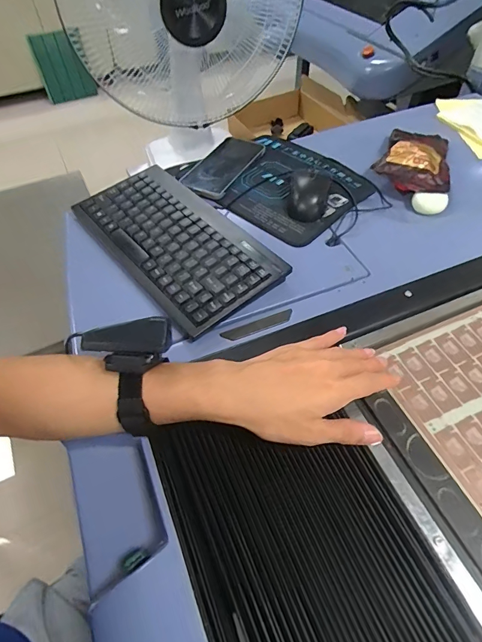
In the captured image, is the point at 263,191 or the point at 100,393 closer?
the point at 100,393

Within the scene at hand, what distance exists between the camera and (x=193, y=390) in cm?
31.6

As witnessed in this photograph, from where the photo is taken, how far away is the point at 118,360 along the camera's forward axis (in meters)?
0.312

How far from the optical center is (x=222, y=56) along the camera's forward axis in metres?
0.814

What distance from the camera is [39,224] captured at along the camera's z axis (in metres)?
0.979

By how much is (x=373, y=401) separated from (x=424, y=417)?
0.153ft

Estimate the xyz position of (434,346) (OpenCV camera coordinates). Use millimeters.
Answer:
(206, 27, 414)

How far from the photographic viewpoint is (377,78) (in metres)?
1.302

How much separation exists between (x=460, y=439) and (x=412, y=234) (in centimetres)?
29.3

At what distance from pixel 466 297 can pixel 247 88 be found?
2.446ft

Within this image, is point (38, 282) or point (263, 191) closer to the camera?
point (263, 191)

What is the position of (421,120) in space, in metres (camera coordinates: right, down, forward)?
(0.329, -0.368, 0.699)

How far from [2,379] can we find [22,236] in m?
0.800

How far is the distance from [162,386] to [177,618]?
27.2cm

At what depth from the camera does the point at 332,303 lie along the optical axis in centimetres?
45.1

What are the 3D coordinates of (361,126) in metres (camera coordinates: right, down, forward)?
(0.217, -0.354, 0.691)

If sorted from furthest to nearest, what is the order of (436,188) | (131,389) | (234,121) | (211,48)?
(234,121)
(211,48)
(436,188)
(131,389)

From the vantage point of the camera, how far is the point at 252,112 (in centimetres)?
121.0

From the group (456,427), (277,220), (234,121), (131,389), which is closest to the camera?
(131,389)

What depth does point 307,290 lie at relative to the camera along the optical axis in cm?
46.1

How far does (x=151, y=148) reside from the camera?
1080mm

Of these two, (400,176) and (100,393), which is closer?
(100,393)

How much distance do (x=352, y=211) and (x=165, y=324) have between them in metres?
0.358
